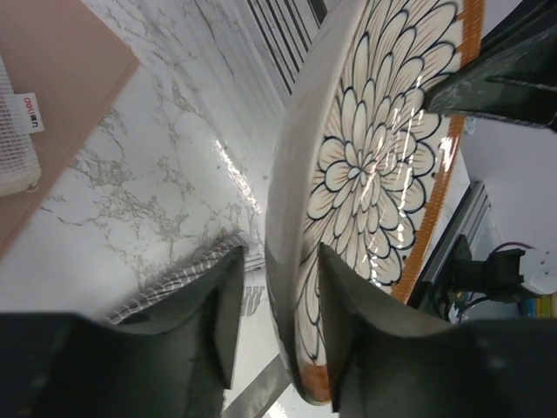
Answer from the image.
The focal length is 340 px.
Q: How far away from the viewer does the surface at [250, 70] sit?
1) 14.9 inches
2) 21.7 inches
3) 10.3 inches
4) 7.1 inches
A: 1
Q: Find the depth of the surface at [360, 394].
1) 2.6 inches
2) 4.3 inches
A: 1
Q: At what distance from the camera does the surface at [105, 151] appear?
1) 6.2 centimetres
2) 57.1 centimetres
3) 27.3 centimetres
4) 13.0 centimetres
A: 3
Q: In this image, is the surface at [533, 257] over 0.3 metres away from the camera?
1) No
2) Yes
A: 2
